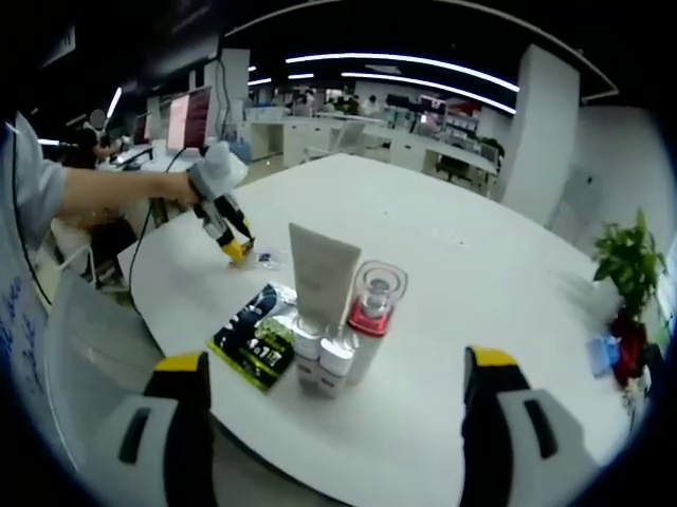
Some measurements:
In camera coordinates, the red collar near [372, 311] has a depth of 0.168 meters.
In this image, the depth of the beige tube near [319, 280] is roughly 0.177 meters.
The distance of the spot at [440, 80] from the beige tube near [319, 280] is about 5.591 meters.
Between the red collar near [372, 311] and the spot at [346, 408], the distance is 0.145 meters.
The camera sees the spot at [413, 306] at a depth of 0.346 meters.
